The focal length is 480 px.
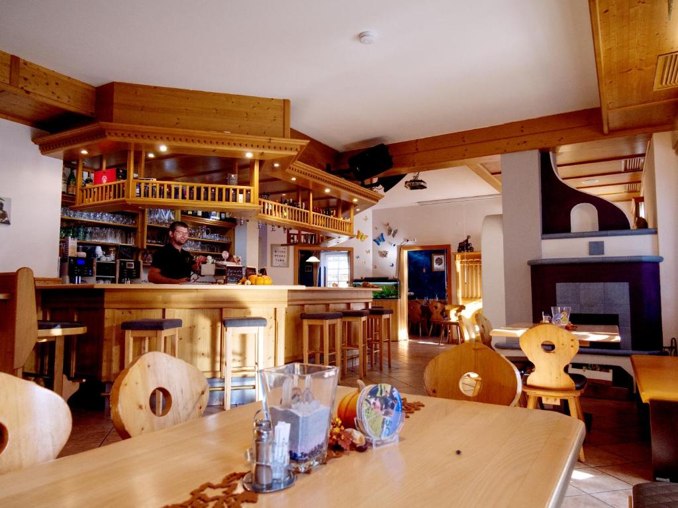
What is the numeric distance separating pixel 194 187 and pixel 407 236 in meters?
7.91

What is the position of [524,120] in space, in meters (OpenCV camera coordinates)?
(2.44, -1.75, 6.26)

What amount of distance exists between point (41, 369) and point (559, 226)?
614 centimetres

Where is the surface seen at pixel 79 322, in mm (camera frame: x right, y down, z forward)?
(-2482, 653, 4562)

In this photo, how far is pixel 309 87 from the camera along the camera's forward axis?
5254 millimetres

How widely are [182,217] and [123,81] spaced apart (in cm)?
348

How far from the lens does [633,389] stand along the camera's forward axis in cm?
528

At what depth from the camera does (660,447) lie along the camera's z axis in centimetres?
216

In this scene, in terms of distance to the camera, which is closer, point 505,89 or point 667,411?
point 667,411

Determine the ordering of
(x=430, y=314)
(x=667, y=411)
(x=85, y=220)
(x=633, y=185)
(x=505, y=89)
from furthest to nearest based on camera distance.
(x=430, y=314) → (x=633, y=185) → (x=85, y=220) → (x=505, y=89) → (x=667, y=411)

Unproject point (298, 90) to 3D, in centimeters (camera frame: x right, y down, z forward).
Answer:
(-45, -183, 534)

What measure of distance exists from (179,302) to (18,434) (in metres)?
3.68

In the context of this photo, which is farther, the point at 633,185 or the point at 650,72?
the point at 633,185

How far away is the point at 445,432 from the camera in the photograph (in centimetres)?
123

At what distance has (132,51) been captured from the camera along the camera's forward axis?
446 cm

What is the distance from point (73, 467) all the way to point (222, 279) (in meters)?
5.36

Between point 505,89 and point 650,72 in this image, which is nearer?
point 650,72

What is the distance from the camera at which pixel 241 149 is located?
534 centimetres

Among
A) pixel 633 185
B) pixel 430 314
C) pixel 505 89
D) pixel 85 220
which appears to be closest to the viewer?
pixel 505 89

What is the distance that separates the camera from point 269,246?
471 inches

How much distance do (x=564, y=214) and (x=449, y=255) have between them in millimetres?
5827

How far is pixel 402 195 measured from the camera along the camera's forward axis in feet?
36.7

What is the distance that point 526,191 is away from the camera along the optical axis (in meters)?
6.29
